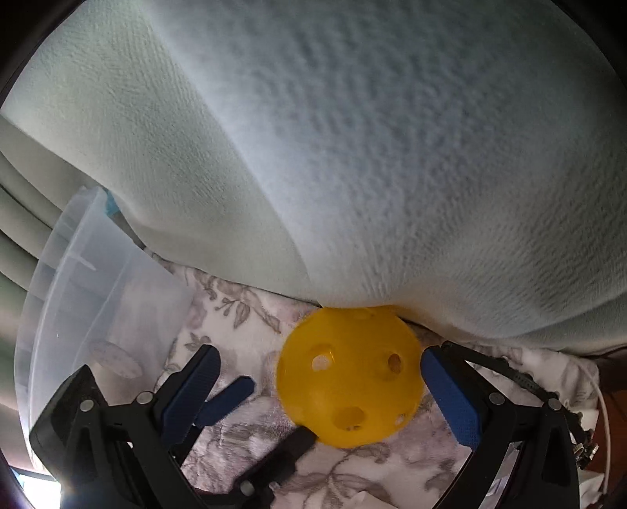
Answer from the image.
Find the distance between the spot at (301, 302) and the camera. 20.3 cm
Find the distance between the spot at (152, 147) and the camera. 8.3 cm
Find the distance between the spot at (434, 452) and the camera. 13.2 cm
Find the distance between the spot at (142, 224) and the camera. 15.1 cm
Find the distance between the spot at (122, 286) and the camera. 17.3 cm
Find the distance between the spot at (160, 362) and the camera. 23.2 cm
Find the depth of the spot at (324, 470). 14.7 cm
